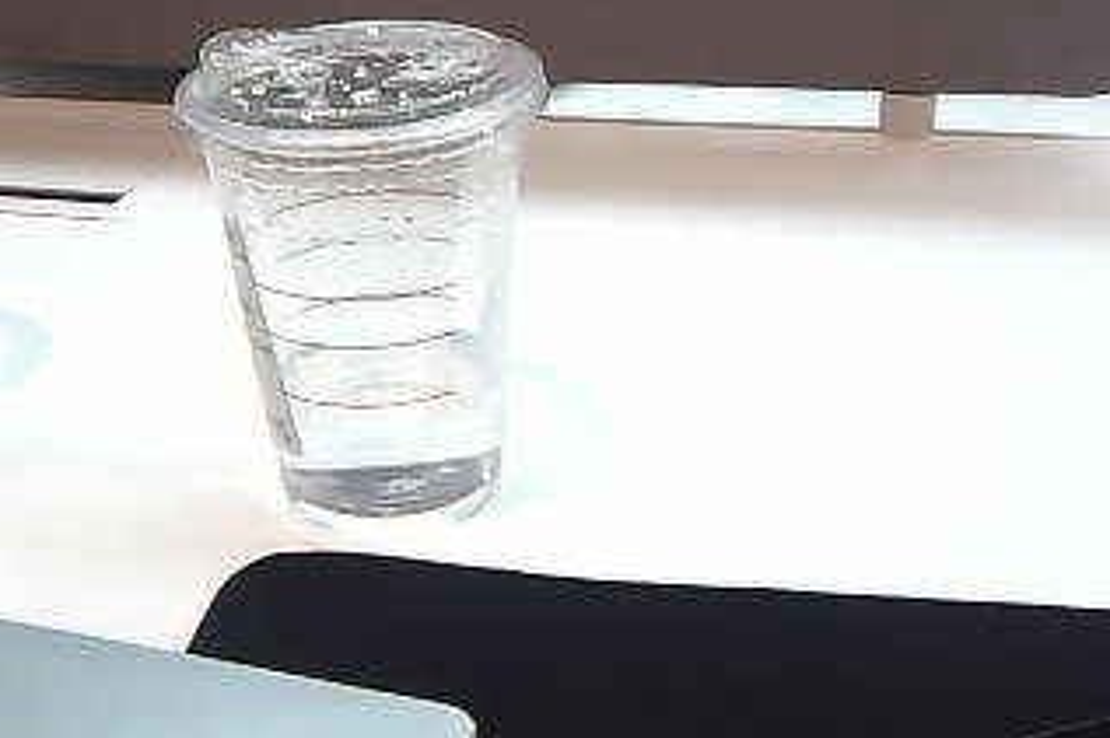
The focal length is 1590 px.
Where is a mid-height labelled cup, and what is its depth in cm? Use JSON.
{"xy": [362, 145], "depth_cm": 37.1}
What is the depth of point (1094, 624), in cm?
37.8
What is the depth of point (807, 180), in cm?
65.8
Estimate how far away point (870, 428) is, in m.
0.47
